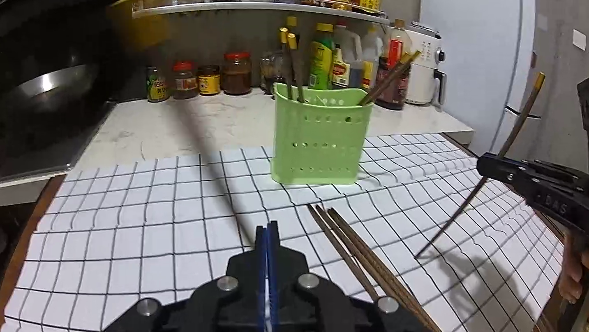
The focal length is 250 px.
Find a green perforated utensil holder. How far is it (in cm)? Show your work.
Pixel: (319, 137)
Opposite edges: (273, 133), (365, 137)
Span in the image = √((365 - 273)² + (137 - 133)²) = 92 px
Real span ≈ 13.3 cm
Depth = focal length · real span / span in the image = 250 · 13.3 / 92 = 36.1 cm
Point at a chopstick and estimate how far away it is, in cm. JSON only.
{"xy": [214, 166], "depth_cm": 41.7}
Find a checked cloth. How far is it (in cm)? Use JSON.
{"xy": [120, 224], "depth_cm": 29.1}
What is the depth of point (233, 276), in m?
0.088
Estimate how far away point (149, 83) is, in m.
0.685
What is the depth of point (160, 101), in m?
0.722
